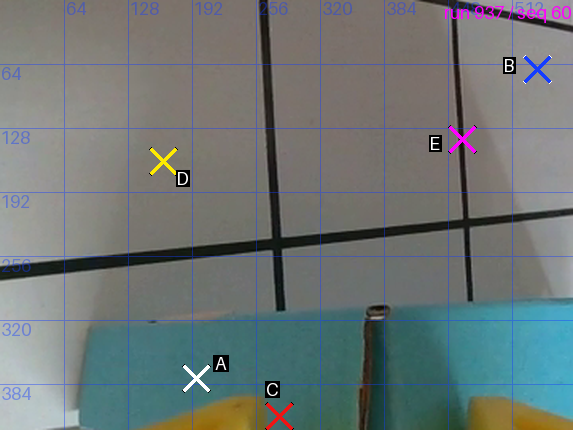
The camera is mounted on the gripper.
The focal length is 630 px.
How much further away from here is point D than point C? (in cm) The offset in depth of point D relative to point C is 10.9cm.
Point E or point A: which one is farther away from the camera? Depth comparison of point E and point A: the farther is point E.
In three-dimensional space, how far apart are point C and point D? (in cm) The 3D distance between point C and point D comes to 12.5cm.
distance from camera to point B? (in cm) Point B sits 31.0cm from the camera.
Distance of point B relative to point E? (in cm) Measured point to point, point E and point B are 7.1cm apart.
